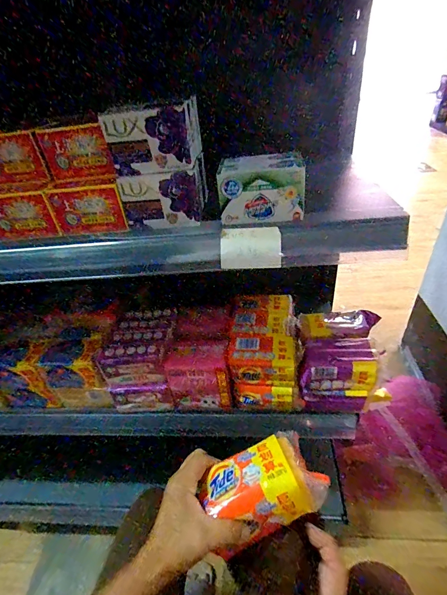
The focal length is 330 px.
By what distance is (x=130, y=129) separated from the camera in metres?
0.339

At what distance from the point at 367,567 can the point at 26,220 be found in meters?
0.619

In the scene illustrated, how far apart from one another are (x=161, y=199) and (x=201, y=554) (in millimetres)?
363

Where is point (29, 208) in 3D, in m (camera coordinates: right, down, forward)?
(-0.234, -0.108, 0.395)

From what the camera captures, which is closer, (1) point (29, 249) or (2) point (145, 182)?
(2) point (145, 182)

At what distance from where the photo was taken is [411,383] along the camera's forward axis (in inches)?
40.56

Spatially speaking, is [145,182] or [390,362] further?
[390,362]

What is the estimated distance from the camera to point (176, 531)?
1.035ft

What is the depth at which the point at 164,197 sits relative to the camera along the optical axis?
378mm

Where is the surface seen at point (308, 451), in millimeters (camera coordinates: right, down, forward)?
(197, 356, 757)

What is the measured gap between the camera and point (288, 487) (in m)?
0.323

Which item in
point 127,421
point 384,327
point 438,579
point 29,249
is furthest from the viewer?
point 384,327

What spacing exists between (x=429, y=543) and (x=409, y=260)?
42.44 inches

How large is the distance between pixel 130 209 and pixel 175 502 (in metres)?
0.323

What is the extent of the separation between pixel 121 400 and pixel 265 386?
26.3cm

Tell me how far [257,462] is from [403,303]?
4.276 feet

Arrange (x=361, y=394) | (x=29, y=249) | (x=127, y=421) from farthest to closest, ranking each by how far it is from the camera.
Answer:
(x=127, y=421)
(x=361, y=394)
(x=29, y=249)

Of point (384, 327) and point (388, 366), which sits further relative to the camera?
point (384, 327)

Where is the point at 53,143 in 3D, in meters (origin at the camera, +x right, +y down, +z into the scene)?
(-0.196, -0.178, 0.377)

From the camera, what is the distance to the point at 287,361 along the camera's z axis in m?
0.521

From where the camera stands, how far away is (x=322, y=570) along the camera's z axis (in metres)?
0.330

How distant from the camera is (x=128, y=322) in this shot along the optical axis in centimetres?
61.8

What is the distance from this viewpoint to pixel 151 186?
374 millimetres
